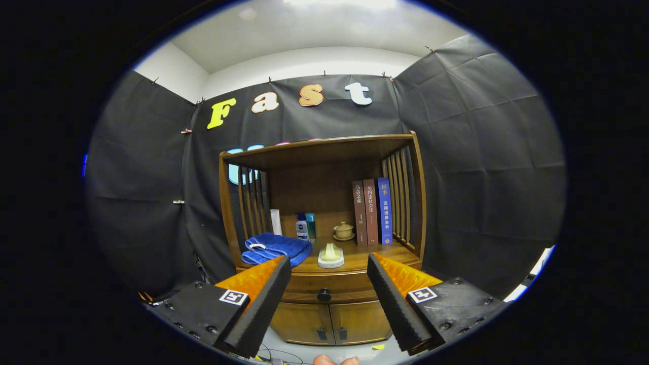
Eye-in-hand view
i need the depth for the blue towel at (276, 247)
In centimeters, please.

Around 44.9 cm.

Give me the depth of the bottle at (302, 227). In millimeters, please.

Around 681 mm.

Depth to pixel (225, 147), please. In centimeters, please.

Around 108.8 cm.

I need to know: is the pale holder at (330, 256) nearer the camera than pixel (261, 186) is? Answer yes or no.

Yes.

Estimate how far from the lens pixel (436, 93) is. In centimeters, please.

Around 75.1 cm.

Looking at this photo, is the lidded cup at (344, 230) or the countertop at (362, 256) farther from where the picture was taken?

The lidded cup.

